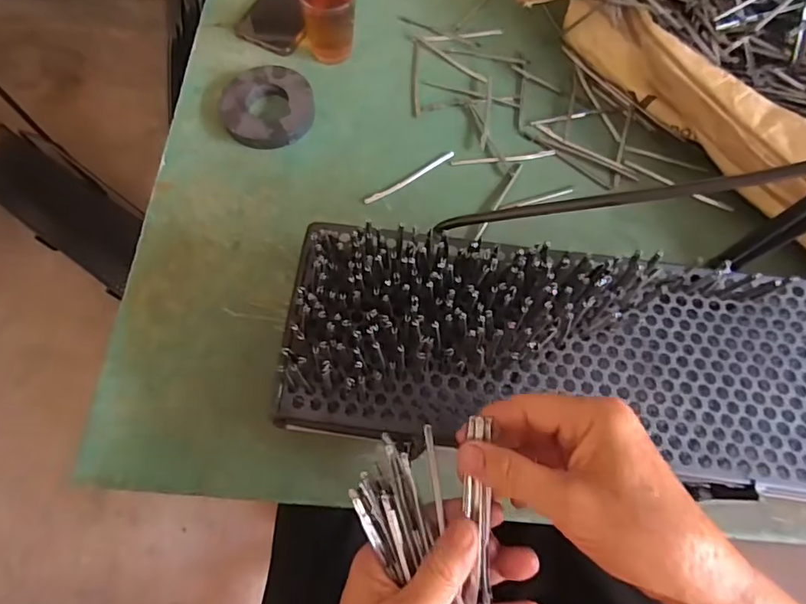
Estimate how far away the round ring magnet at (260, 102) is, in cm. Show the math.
Endpoints: (218, 107), (315, 107)
Physical size ≈ 10.0 cm
Size in the image = 315 − 218 = 97 px
Focal length ≈ 510 px
Depth = focal length × physical size / size in the image = 510 × 10.0 / 97 = 52.6 cm
